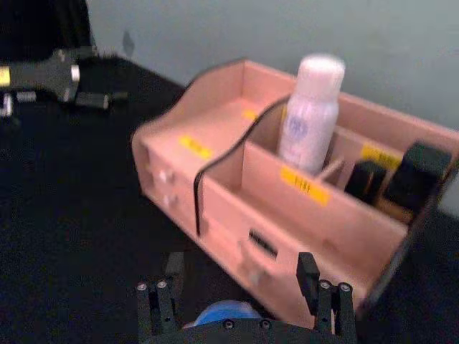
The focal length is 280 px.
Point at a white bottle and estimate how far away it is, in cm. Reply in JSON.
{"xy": [310, 122], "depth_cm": 23.3}
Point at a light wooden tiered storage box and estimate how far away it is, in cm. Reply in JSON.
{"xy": [209, 168], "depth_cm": 26.7}
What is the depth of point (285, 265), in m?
0.225
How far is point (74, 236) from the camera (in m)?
0.319
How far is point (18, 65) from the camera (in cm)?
32.8
